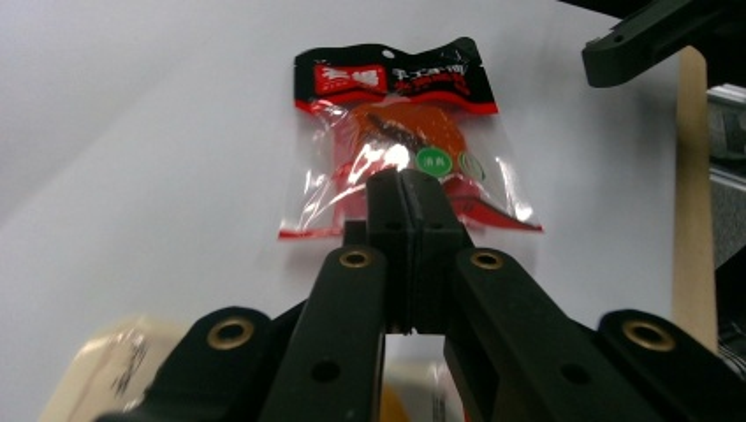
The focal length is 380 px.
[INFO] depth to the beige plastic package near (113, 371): 14 cm
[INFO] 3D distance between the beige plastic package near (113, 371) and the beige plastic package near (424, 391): 11 cm
